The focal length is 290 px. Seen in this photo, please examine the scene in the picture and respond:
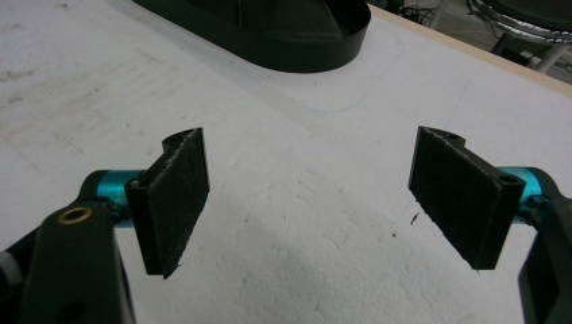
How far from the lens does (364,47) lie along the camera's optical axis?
305mm

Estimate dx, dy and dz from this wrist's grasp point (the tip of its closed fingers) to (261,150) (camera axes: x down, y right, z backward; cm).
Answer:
(-1.4, -2.6, -8.9)

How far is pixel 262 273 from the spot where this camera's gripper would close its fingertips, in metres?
0.066

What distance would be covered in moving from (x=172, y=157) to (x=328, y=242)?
0.353 ft

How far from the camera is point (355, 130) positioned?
0.225 meters

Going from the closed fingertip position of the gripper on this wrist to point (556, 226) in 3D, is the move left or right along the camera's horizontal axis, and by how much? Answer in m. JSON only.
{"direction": "right", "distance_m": 0.052}

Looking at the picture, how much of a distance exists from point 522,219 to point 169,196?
97 mm

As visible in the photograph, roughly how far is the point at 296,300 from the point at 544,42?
0.994 meters

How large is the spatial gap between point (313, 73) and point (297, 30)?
5.0 cm

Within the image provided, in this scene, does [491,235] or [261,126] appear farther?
[261,126]

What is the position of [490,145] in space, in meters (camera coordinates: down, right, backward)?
(-0.013, 0.163, -0.231)

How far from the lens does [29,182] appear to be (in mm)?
168

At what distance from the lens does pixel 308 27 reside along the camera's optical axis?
282 mm

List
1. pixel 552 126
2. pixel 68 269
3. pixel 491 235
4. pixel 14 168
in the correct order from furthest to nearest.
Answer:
pixel 552 126 > pixel 14 168 > pixel 491 235 > pixel 68 269

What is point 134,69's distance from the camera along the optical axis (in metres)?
0.242

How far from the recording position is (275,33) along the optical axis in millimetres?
276

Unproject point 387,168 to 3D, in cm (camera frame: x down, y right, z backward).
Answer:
(0.4, 7.1, -20.4)

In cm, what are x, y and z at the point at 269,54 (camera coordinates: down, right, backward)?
(-9.2, -1.4, -25.2)

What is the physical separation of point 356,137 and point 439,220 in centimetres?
12.8

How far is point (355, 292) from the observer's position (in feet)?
0.488

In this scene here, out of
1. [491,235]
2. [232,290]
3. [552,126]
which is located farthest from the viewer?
[552,126]

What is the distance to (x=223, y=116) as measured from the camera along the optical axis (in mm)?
218

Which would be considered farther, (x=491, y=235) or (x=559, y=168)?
(x=559, y=168)

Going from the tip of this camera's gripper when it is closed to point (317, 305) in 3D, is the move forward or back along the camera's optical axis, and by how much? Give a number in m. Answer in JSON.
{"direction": "forward", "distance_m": 0.031}

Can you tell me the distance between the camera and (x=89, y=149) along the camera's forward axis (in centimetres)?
18.7

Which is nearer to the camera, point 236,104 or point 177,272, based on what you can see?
point 177,272

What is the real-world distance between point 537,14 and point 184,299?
1029 millimetres
